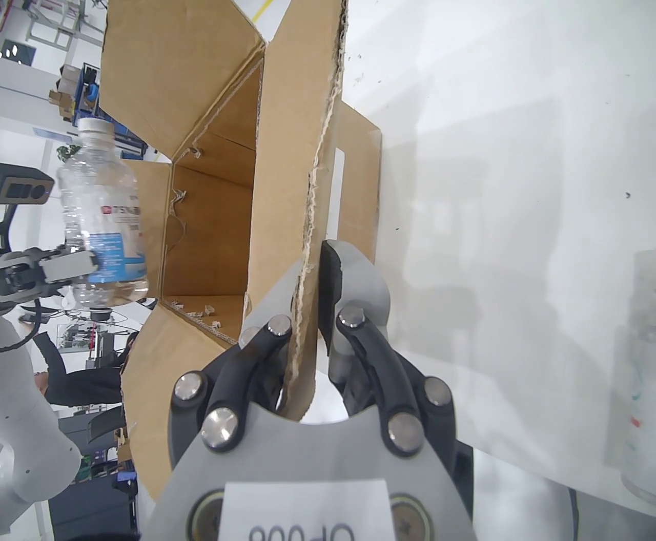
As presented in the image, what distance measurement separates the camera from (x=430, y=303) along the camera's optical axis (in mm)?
236

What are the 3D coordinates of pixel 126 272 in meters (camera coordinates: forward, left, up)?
(0.247, 0.196, -0.009)

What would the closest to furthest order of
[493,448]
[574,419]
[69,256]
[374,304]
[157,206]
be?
[374,304]
[574,419]
[493,448]
[69,256]
[157,206]

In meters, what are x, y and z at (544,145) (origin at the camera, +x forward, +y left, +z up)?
(0.174, -0.173, 0.091)

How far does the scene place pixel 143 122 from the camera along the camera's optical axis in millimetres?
297

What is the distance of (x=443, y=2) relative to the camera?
0.763 feet

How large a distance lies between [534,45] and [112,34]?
36.7 centimetres

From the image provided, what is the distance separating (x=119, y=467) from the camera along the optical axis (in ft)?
13.832

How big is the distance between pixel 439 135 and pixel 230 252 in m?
0.361

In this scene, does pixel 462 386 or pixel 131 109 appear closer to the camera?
pixel 462 386

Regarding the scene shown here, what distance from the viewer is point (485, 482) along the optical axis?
0.188m

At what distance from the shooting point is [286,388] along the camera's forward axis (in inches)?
3.62

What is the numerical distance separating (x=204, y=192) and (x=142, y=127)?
0.401ft

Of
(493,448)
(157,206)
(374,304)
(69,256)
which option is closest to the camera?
(374,304)

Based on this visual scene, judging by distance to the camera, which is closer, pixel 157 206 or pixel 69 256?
pixel 69 256

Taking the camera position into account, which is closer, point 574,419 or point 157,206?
point 574,419

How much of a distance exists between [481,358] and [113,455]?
23.071 ft

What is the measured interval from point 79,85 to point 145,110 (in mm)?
6845

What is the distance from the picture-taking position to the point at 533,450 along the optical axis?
6.58 inches

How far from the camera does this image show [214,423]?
0.185 ft

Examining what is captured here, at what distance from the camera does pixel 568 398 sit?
156mm

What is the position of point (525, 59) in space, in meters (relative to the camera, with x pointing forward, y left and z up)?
(0.182, -0.171, 0.169)

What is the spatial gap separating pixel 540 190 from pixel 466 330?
0.126 m
